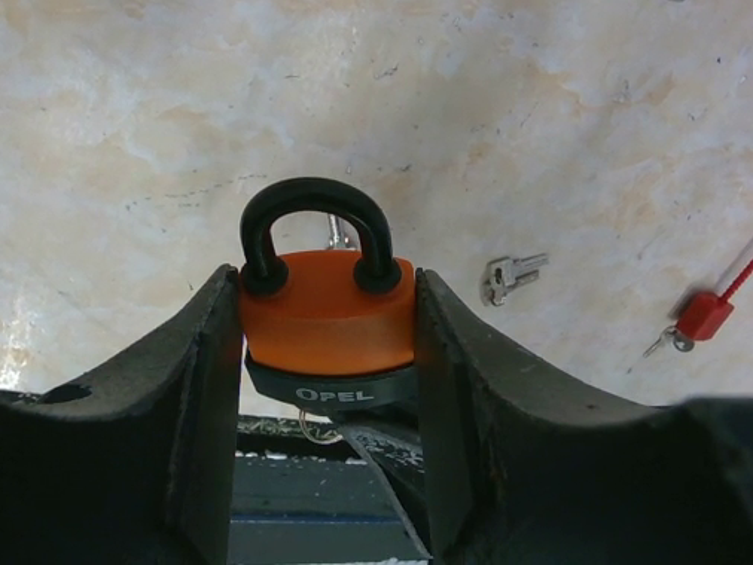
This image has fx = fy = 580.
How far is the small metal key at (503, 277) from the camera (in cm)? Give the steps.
True span ≈ 3.8 cm
Edge pixels: (484, 292), (533, 256)
Apparent span = √((533 - 484)² + (292 - 256)²) = 61 px
Depth = focal length × true span / apparent span = 580 × 3.8 / 61 = 36.1 cm
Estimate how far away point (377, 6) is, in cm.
25.9
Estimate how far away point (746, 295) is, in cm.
44.6
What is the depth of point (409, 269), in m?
0.142
